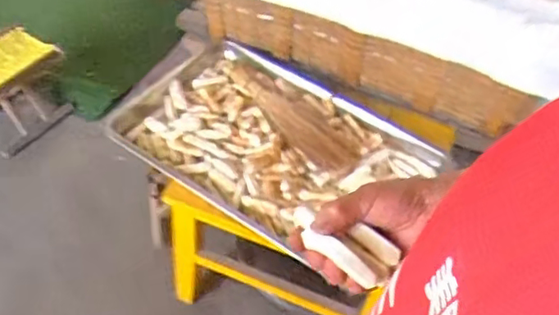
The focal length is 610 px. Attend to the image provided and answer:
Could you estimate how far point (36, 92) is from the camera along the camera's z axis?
1838mm

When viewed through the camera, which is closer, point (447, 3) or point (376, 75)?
point (447, 3)

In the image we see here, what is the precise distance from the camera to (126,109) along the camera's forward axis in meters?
1.234

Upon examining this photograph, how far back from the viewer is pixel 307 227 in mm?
480

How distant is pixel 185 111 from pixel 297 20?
0.295 meters

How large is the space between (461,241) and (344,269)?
16.7 centimetres

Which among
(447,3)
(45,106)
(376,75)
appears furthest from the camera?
(45,106)

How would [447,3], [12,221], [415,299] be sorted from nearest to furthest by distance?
[415,299] → [447,3] → [12,221]

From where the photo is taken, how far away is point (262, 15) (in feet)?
4.522

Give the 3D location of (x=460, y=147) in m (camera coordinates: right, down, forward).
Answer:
(0.380, -0.022, 1.288)

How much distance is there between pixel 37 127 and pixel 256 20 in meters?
0.757

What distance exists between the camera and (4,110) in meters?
1.767

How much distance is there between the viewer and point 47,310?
1.352 meters

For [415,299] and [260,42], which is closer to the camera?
[415,299]

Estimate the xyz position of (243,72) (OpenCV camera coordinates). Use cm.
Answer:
(-8.1, -19.3, 138.3)

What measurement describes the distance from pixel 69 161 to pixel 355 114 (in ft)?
2.989

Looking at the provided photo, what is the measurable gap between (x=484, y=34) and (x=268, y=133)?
18.29 inches

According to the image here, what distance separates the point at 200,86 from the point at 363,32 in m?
0.371

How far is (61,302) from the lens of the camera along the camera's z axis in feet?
4.494

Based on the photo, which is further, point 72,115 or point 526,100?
point 72,115

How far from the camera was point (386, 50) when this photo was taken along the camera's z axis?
4.083ft

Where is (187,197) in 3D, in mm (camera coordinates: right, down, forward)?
(-171, 73, 1128)

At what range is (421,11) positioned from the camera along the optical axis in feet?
3.812
